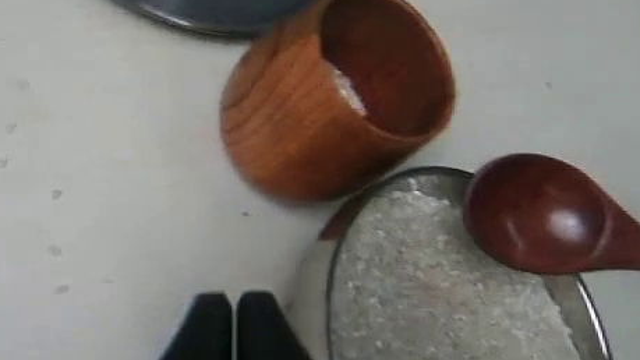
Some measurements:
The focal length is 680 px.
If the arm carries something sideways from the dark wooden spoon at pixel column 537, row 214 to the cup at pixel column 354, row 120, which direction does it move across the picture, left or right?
Left
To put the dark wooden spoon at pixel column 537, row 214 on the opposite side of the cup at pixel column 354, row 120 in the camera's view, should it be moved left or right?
Left
